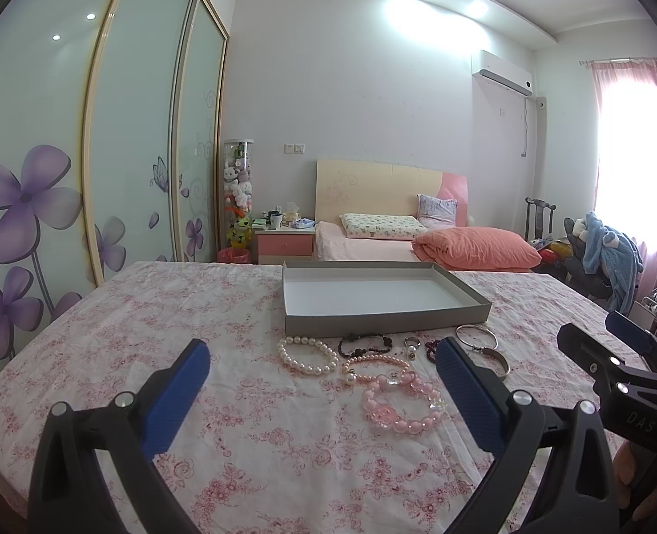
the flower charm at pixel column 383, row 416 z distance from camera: 23 cm
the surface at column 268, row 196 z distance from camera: 232 cm
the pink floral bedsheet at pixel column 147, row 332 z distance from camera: 31 cm
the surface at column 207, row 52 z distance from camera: 144 cm
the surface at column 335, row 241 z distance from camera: 187 cm
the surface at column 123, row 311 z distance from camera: 34 cm
